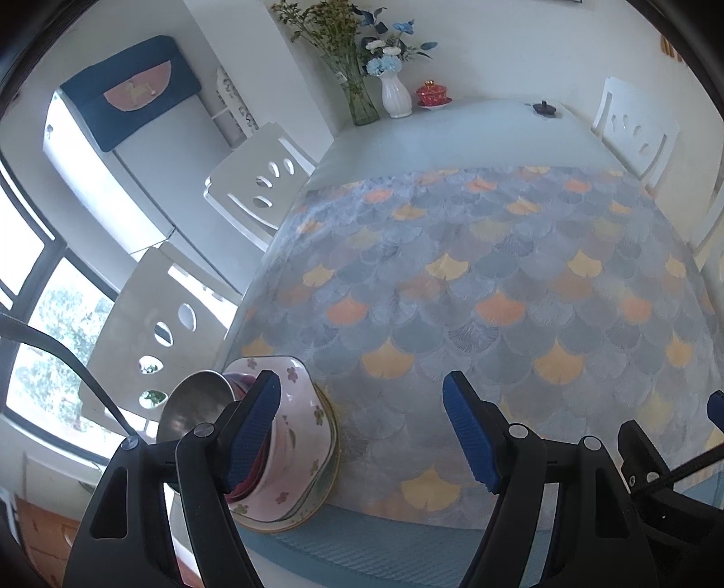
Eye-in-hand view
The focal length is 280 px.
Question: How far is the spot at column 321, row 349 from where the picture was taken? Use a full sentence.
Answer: The spot at column 321, row 349 lies at roughly 34.1 cm from the camera.

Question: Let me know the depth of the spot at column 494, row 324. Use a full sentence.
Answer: The spot at column 494, row 324 sits 28.0 cm from the camera.

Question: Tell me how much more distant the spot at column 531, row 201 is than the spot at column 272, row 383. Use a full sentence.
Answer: From the camera, the spot at column 531, row 201 is more distant than the spot at column 272, row 383 by 25.4 cm.

